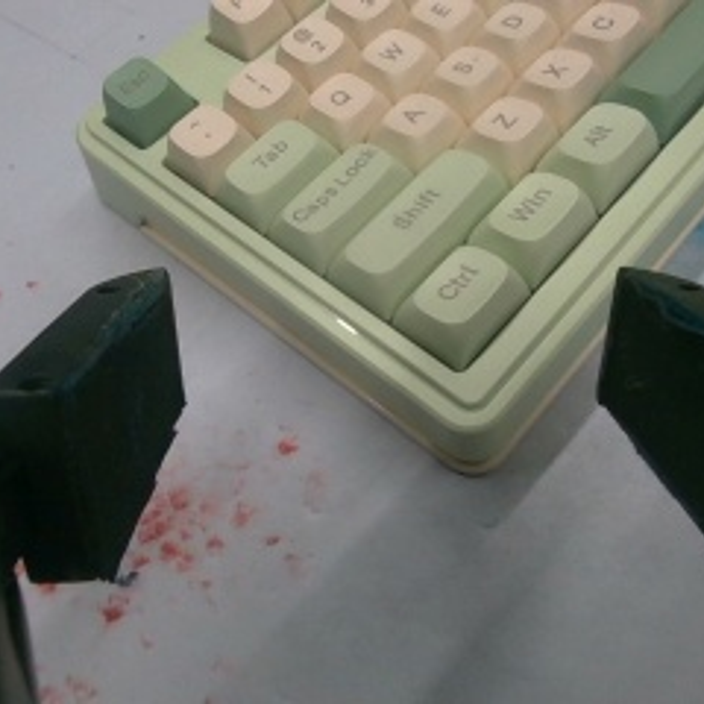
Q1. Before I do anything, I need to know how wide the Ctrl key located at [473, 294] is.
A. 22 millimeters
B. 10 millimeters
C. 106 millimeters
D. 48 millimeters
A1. A

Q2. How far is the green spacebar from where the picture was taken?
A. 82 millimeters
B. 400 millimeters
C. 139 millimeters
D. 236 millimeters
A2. C

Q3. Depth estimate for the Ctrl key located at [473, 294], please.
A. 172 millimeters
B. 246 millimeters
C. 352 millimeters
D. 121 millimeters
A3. D

